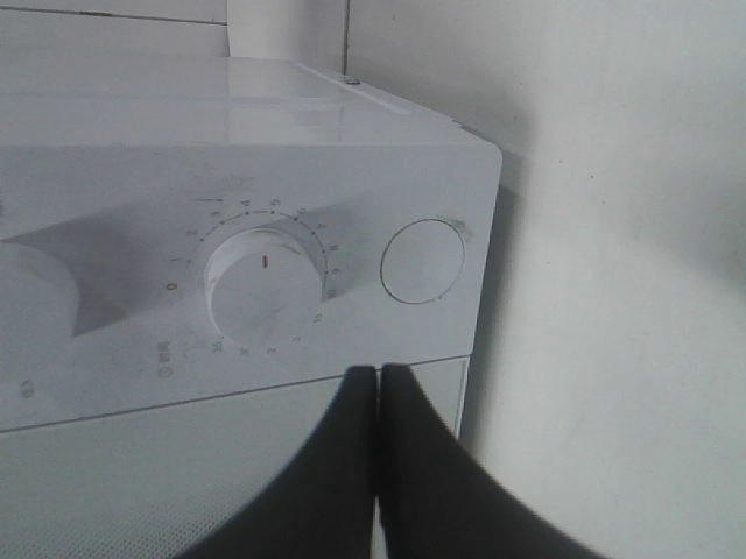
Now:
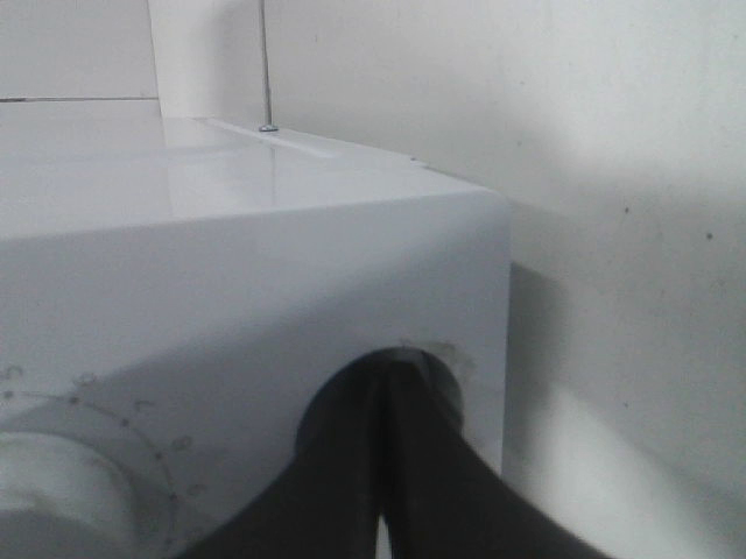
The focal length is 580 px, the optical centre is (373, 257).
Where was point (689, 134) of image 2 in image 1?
[590, 128]
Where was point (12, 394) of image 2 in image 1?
[274, 212]
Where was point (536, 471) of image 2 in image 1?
[501, 306]
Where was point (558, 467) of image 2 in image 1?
[513, 302]
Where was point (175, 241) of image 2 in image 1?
[345, 154]
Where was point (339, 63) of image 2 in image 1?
[409, 40]
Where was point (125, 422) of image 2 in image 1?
[313, 232]
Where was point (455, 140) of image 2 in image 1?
[481, 110]
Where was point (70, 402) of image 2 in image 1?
[294, 219]
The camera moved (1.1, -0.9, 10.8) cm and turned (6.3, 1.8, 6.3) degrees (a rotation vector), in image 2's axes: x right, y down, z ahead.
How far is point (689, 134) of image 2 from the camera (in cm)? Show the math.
Same point in image 1: (590, 128)
Lens distortion: small
Corrected for the turn = (590, 128) rotated by (-6.3, -1.8, -6.3) degrees = (554, 173)
Shift in x = 554 - 689 = -135 px
Pixels from centre = 554 - 373 = 181 px
Depth = (focal length × move right - pixels from centre × move ahead) / shift = (580 × 1.1 - 181 × 10.8) / (-135) = (638 - 1954.8) / (-135) = -1316.8 / (-135) = 9.8 cm
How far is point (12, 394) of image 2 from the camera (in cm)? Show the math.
Same point in image 1: (274, 212)
Lens distortion: small
Corrected for the turn = (274, 212) rotated by (-6.3, -1.8, -6.3) degrees = (254, 288)
Shift in x = 254 - 12 = 242 px
Pixels from centre = 254 - 373 = -119 px
Depth = (focal length × move right - pixels from centre × move ahead) / shift = (580 × 1.1 - (-119) × 10.8) / 242 = (638 - (-1285.2)) / 242 = 1923.2 / 242 = 7.9 cm
